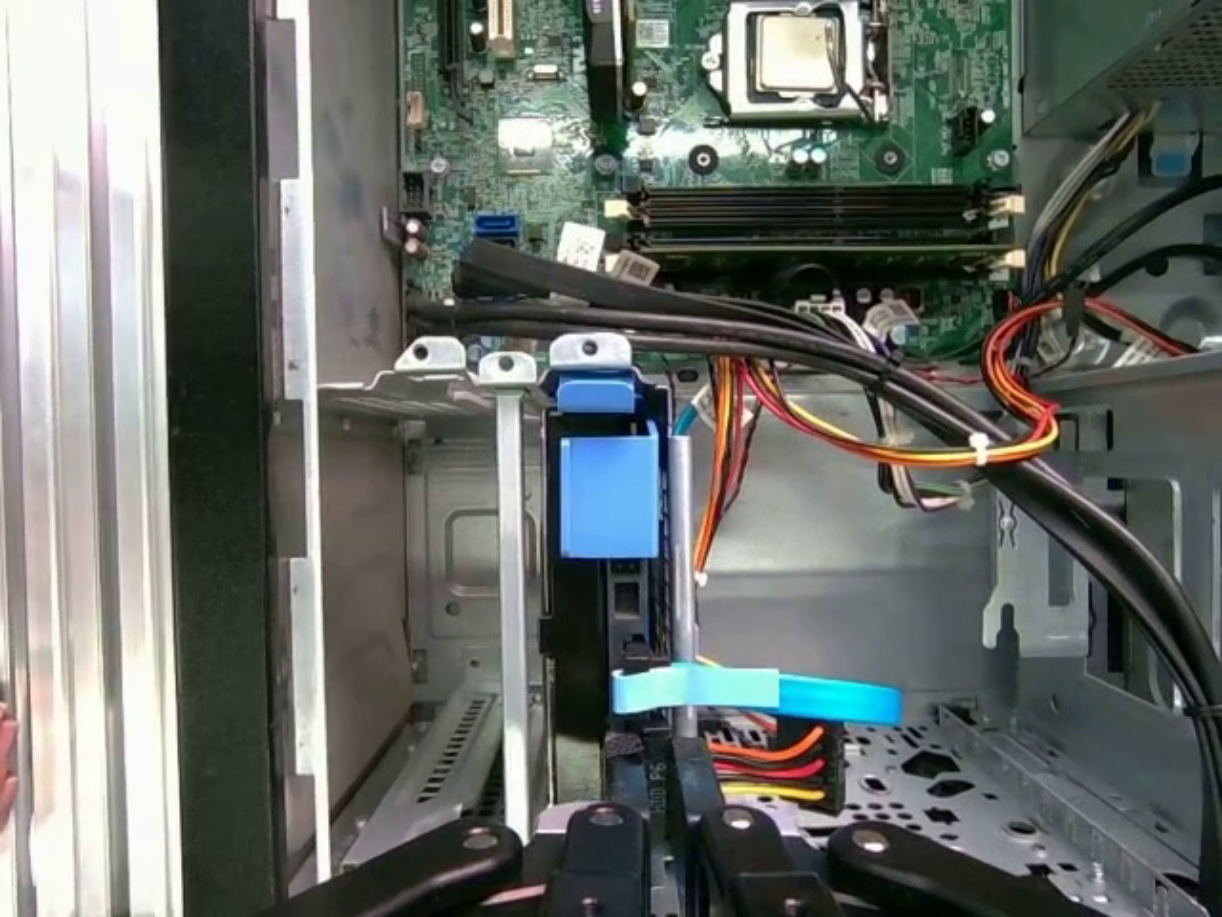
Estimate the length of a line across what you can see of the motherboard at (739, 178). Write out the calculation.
Real size ≈ 24.4 cm
Opposite edges: (403, 178), (1012, 178)
Size in pixels = 1012 − 403 = 609 px
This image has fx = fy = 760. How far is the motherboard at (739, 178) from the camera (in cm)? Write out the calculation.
Distance = focal length × real size ÷ size in pixels = 760 × 24.4 ÷ 609 = 30.4 cm
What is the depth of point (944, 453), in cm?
22.1
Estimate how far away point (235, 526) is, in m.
0.146
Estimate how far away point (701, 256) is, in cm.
27.6
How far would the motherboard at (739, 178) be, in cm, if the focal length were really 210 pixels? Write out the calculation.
Distance = focal length × real size ÷ size in pixels = 210 × 24.4 ÷ 609 = 8.4 cm
